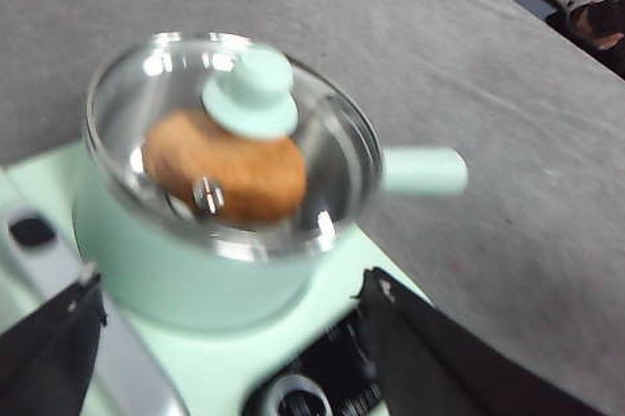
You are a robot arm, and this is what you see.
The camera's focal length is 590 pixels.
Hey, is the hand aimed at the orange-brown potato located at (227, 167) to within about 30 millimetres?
nope

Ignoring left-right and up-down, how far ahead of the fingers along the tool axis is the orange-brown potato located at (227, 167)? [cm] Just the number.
17.5

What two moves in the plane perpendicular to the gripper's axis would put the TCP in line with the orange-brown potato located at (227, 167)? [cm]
left: 0.4 / down: 4.5

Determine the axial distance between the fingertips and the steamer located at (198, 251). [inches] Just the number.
5.0

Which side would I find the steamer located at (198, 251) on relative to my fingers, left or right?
left

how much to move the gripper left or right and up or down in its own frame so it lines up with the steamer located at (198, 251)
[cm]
left: 1.7 / down: 6.6

